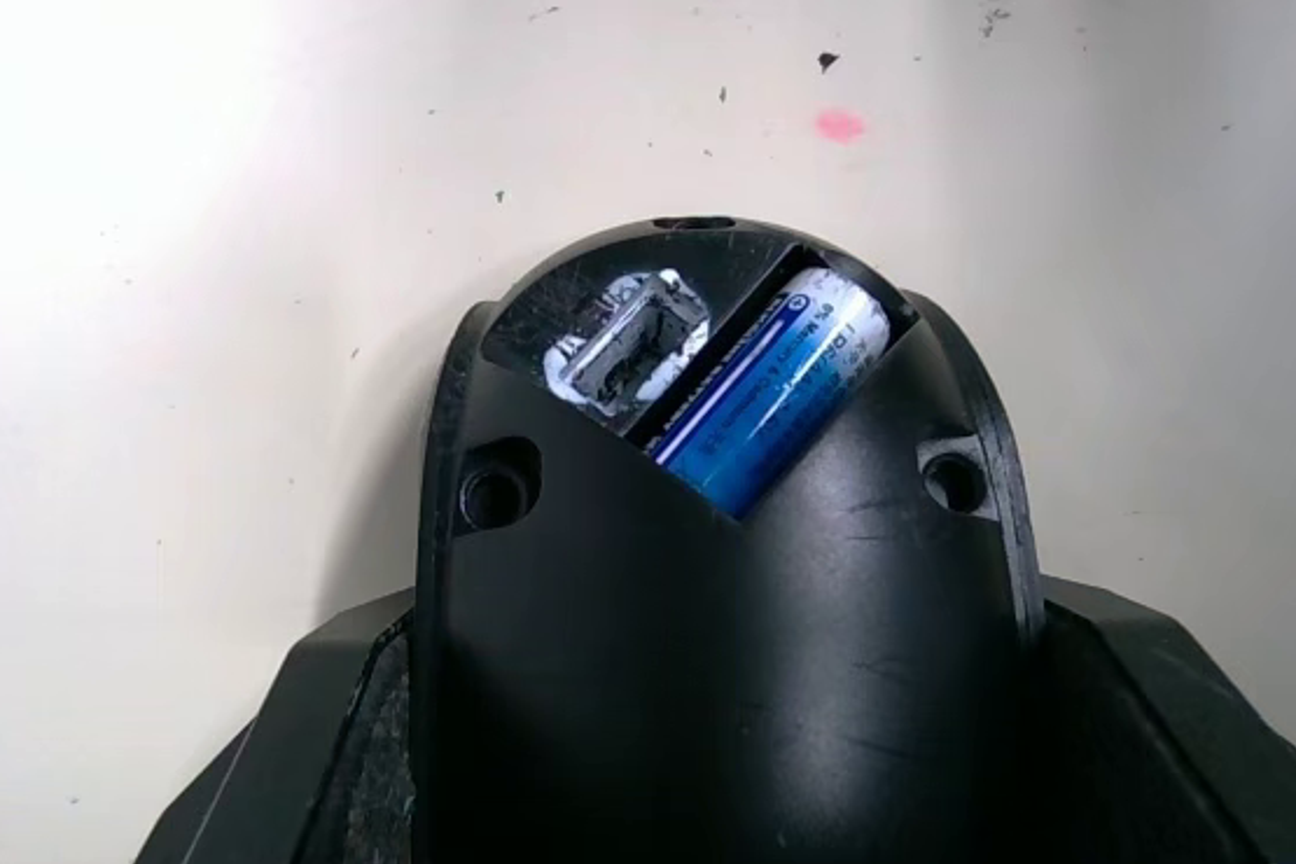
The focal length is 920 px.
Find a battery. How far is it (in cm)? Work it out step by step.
Location: (769, 384)
Endpoints: (732, 350), (821, 426)
Size in pixels = sqrt((821 - 732)**2 + (426 - 350)**2) = 117 px
Physical size ~ 1.1 cm
Distance from the camera = focal length * physical size / size in pixels = 920 * 1.1 / 117 = 8.6 cm
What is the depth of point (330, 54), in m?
0.126
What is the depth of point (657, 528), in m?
0.081
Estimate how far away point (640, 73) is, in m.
0.125
